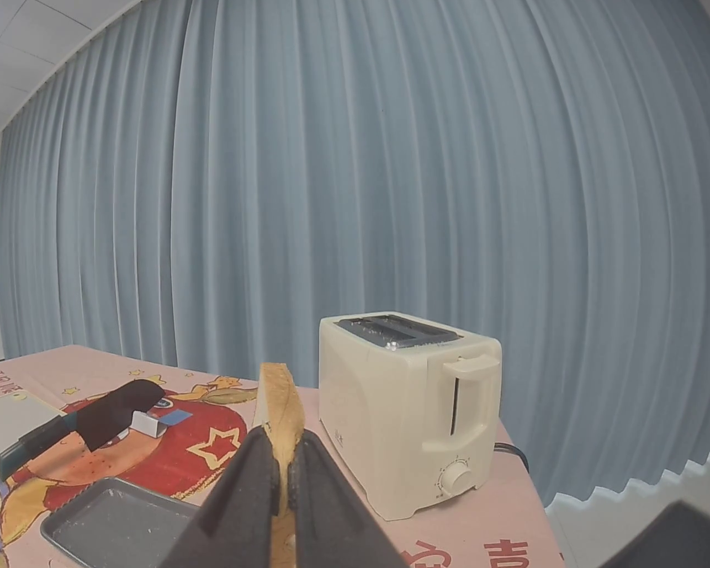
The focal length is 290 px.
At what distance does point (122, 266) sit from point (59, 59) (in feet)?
7.076

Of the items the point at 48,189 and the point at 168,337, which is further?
the point at 48,189

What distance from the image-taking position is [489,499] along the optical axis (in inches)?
9.71

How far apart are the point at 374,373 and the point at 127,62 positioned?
6.820 ft

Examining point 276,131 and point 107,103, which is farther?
point 107,103

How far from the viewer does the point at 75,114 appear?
46.66 inches

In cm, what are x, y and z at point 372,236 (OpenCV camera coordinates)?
(6.0, -15.7, 95.9)

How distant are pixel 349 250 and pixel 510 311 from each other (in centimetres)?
57.3

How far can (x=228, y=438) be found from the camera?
0.337m

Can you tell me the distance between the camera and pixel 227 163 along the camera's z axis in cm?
105.2

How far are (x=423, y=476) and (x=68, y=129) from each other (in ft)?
8.440

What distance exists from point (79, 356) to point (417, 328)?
87.2cm

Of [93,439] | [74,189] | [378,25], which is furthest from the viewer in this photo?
[74,189]

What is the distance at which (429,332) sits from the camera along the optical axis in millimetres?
318

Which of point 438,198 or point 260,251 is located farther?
point 260,251

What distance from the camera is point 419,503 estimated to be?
22.8 centimetres

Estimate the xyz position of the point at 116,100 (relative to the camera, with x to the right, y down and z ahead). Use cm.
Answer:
(-132.4, -110.9, 111.2)

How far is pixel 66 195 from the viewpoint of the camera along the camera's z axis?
122.3 cm

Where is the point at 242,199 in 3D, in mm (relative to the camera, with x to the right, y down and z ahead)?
(-455, -354, 1091)

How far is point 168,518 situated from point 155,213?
1.293m

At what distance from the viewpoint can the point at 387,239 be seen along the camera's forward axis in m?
0.983

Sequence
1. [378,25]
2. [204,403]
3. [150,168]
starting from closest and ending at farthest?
[204,403] < [378,25] < [150,168]

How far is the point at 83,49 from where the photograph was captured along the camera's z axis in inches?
45.62
